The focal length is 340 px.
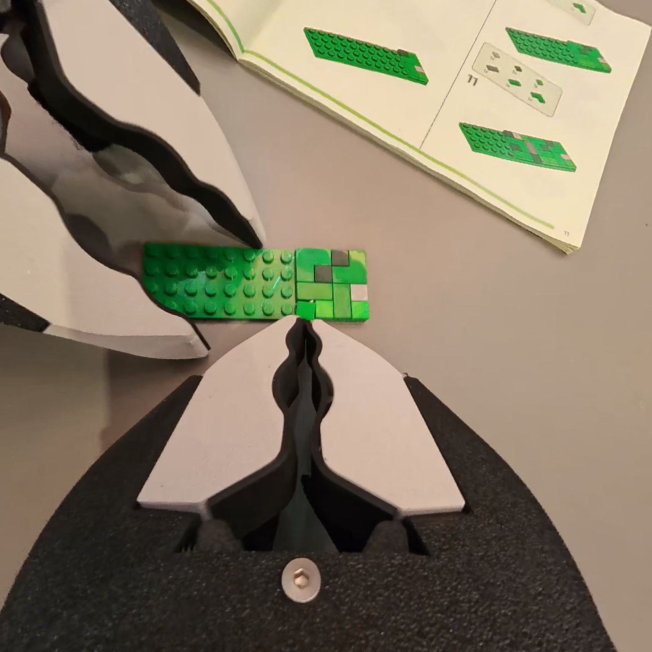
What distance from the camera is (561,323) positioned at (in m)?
0.18

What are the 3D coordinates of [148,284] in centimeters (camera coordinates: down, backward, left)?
(-1.7, -13.7, 7.4)

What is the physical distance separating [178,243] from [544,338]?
18.1 cm

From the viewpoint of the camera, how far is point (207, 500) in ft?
0.20

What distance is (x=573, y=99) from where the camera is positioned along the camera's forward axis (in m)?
0.22

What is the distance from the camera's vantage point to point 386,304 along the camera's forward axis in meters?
0.16

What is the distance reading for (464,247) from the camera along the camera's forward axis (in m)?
0.18

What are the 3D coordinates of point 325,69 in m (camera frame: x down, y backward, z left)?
(-0.131, -0.184, 0.001)

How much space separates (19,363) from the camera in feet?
0.40

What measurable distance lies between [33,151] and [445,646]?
211mm

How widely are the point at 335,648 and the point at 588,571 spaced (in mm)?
173

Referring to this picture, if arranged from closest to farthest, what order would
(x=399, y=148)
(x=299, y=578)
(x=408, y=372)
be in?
1. (x=299, y=578)
2. (x=408, y=372)
3. (x=399, y=148)

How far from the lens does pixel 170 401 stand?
0.08 m

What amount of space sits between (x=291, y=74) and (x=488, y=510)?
0.669ft

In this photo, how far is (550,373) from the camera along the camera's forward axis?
0.17 meters

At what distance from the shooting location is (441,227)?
0.18 metres

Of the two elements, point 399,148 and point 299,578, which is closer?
point 299,578

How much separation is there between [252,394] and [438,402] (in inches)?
1.90

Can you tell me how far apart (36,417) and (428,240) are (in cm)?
18.7

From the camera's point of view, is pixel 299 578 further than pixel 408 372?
No

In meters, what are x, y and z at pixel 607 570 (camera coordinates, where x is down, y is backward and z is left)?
(0.110, -0.153, -0.126)

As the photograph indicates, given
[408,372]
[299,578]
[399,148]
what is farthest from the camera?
[399,148]
